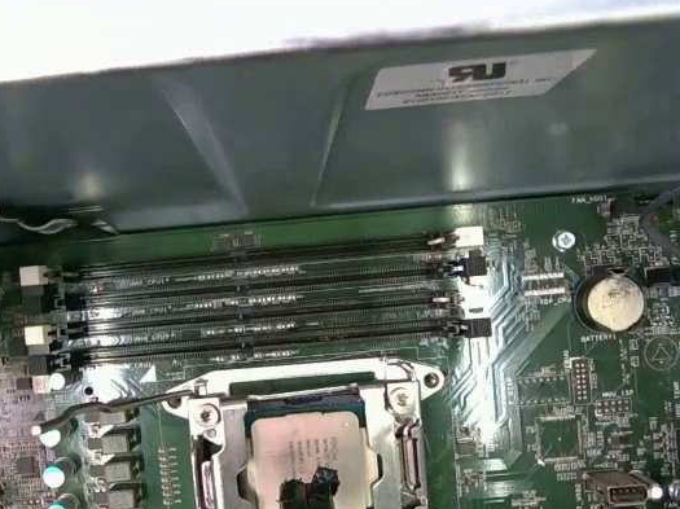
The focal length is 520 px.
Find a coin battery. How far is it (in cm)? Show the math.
Pixel: (612, 301)
Opposite edges: (608, 271), (608, 332)
Size in the image = 332 - 271 = 61 px
Real size ≈ 2.2 cm
Distance from the camera = focal length × real size / size in the image = 520 × 2.2 / 61 = 18.8 cm
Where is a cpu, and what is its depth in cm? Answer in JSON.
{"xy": [295, 442], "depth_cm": 18.2}
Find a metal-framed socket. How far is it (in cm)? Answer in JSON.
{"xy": [214, 459], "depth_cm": 18.1}
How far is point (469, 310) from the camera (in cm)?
17.3
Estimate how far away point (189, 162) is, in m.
0.116
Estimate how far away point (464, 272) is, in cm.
17.3
